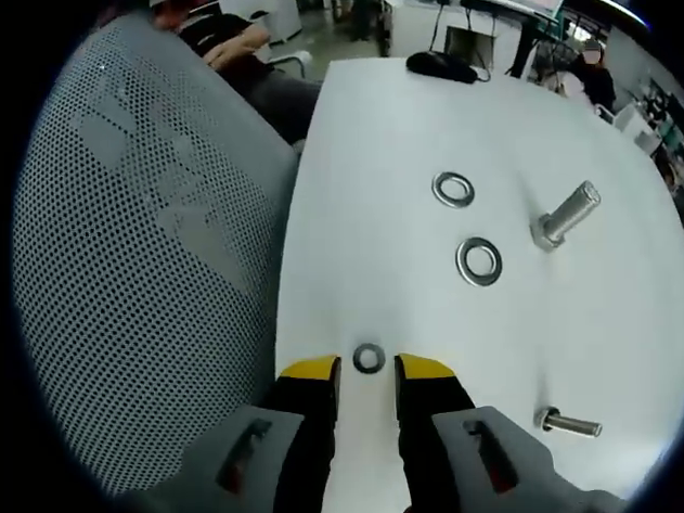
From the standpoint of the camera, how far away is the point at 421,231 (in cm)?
15.7

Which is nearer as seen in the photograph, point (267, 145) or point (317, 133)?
point (267, 145)

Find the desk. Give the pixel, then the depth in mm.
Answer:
[353,191], 178 mm

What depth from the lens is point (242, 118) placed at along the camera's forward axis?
0.143 metres

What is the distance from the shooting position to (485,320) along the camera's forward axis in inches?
4.98

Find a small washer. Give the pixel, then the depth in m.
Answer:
(369, 358), 0.131 m

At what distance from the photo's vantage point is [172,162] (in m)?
0.098

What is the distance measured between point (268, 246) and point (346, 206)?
0.229 feet

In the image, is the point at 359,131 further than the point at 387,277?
Yes

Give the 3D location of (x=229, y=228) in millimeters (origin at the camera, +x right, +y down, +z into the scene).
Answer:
(-78, -19, 143)

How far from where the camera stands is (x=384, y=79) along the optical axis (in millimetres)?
250

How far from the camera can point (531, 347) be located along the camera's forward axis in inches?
4.37

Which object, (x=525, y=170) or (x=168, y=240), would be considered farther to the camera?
(x=525, y=170)

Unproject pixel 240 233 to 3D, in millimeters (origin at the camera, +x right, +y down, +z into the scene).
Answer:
(-73, -16, 151)

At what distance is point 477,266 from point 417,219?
0.183ft

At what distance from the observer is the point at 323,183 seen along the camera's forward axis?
0.610 feet

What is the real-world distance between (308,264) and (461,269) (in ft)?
0.351

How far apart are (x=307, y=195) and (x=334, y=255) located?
0.059 meters

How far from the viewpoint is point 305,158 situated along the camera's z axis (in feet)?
0.662

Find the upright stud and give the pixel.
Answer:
(567, 215)
